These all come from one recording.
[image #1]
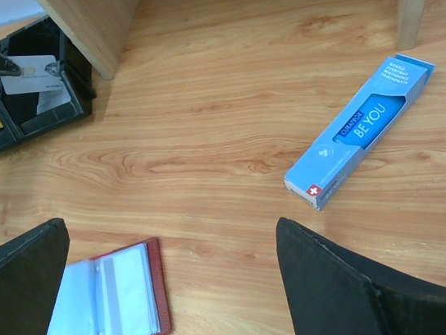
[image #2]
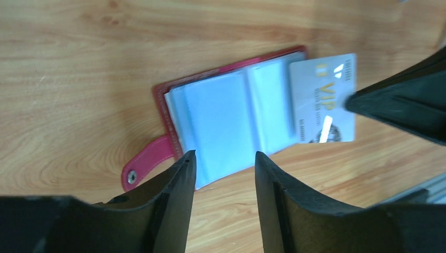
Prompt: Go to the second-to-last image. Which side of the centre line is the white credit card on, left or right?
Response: Left.

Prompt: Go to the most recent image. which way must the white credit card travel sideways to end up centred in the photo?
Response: Left.

